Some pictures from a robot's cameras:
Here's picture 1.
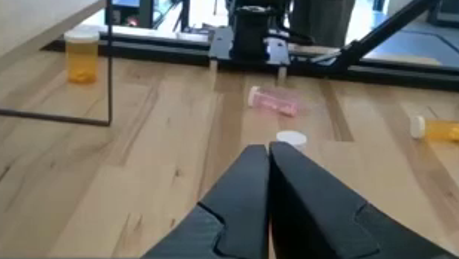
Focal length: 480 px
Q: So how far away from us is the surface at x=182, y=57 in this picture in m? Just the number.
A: 0.757
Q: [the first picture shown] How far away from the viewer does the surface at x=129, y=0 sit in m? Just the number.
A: 2.630
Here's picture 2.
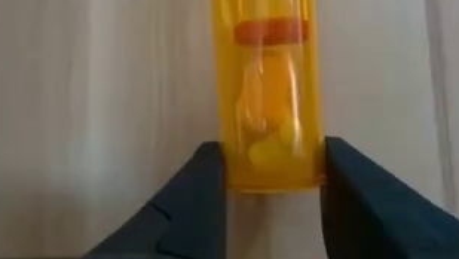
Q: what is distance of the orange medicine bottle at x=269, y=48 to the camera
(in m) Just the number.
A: 0.095
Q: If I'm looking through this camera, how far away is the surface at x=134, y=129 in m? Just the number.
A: 0.117
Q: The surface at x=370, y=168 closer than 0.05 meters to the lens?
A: Nope
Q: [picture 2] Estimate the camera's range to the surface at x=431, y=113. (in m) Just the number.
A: 0.121
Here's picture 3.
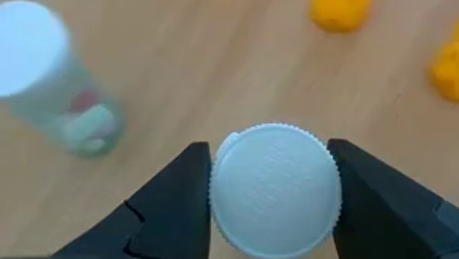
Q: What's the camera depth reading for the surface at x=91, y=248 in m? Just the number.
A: 0.063
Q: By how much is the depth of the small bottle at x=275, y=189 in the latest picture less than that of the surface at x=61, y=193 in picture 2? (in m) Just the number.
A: 0.022
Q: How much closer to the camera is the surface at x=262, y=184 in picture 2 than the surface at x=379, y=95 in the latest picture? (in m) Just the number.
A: 0.070
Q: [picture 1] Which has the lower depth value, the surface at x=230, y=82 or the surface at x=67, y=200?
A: surface at x=67, y=200
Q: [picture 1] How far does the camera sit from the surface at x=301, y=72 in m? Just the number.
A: 0.755
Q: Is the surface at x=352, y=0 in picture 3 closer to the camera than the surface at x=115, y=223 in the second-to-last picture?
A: Nope
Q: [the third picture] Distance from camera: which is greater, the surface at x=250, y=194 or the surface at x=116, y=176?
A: surface at x=116, y=176
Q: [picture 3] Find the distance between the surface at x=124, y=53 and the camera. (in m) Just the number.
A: 0.178
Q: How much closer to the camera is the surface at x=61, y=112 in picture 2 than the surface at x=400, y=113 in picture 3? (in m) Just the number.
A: 0.048
